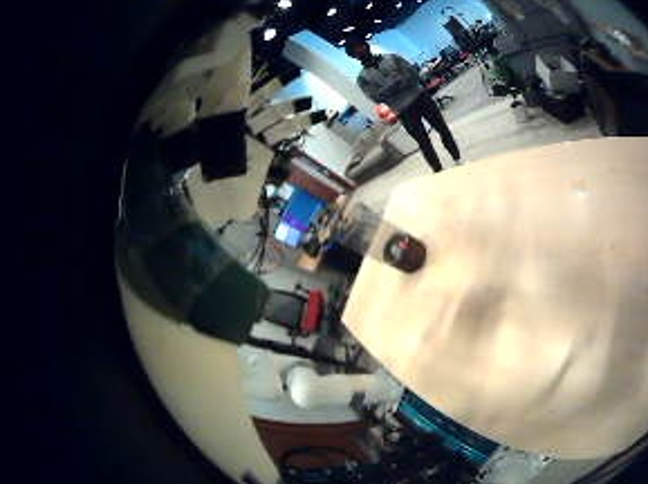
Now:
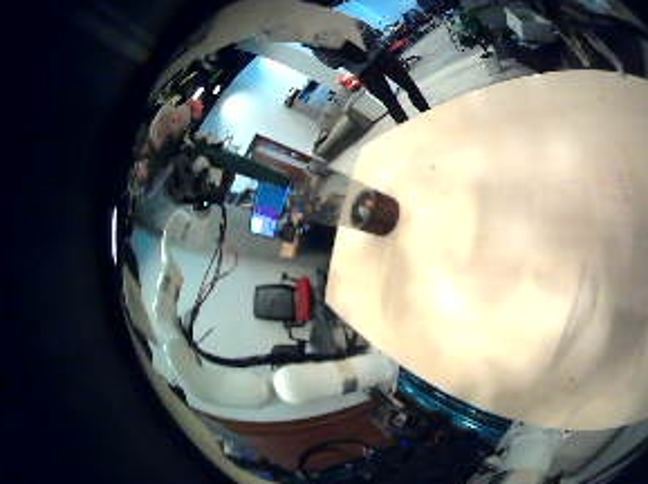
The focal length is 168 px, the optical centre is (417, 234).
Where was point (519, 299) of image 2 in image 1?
[518, 342]
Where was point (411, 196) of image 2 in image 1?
[437, 240]
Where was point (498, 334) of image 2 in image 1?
[498, 370]
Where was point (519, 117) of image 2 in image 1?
[538, 184]
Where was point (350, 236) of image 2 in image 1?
[377, 268]
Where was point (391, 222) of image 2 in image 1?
[417, 264]
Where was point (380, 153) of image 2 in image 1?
[412, 195]
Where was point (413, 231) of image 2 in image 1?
[435, 273]
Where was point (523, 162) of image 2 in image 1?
[537, 227]
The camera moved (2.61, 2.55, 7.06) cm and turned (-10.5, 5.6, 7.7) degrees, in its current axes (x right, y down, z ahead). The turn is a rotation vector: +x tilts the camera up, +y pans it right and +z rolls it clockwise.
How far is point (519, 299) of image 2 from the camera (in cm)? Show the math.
Match in image 1: (518, 342)
Lens distortion: too large to triangulate
Estimated depth ≈ 23.2 cm
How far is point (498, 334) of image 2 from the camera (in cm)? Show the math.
Match in image 1: (498, 370)
Lens distortion: too large to triangulate
Estimated depth ≈ 23.5 cm
